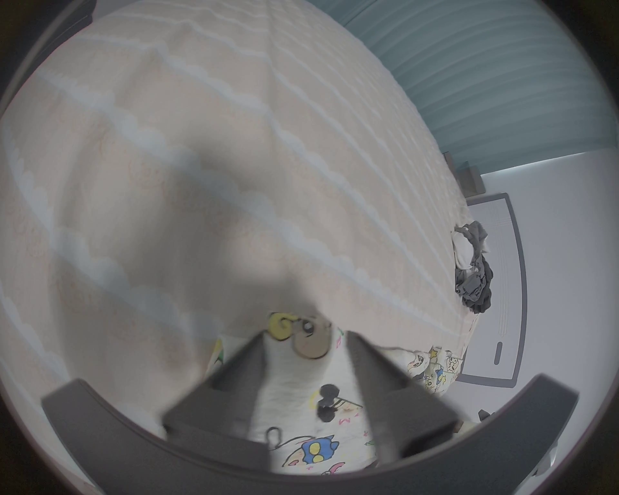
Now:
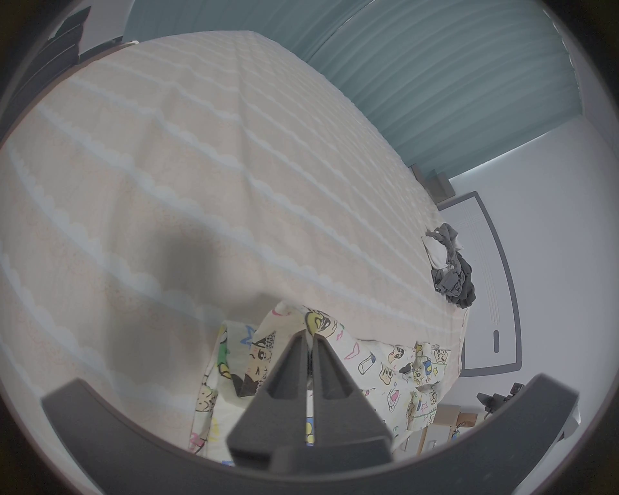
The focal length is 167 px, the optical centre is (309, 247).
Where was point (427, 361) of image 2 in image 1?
[440, 369]
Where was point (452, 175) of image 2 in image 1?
[485, 171]
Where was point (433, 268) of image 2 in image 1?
[457, 267]
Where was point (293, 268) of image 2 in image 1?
[325, 259]
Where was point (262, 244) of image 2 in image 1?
[287, 221]
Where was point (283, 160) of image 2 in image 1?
[320, 113]
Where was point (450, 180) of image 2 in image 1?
[482, 176]
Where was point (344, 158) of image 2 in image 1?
[387, 127]
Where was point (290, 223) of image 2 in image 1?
[326, 195]
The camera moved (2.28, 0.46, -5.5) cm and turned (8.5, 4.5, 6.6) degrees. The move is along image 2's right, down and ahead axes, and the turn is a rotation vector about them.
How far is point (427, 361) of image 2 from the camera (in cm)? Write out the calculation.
Same point in image 1: (440, 369)
Lens distortion: too large to triangulate
Estimated depth: about 28.7 cm
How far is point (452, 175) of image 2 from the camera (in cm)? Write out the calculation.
Same point in image 1: (485, 171)
Lens distortion: too large to triangulate
Estimated depth: about 137.7 cm
